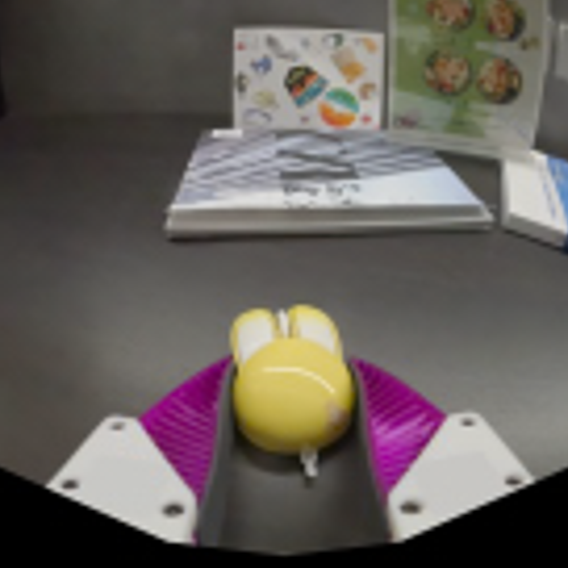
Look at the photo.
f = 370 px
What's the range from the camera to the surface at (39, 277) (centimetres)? Somewhere near 26.3 cm.
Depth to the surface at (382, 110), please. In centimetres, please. It's 47.4 cm away.
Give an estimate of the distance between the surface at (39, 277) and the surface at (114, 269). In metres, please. They're about 0.074 m apart.
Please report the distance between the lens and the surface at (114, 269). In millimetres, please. The surface at (114, 269) sits about 276 mm away.
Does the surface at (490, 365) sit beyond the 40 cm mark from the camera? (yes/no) No
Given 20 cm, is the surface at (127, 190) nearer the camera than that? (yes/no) No
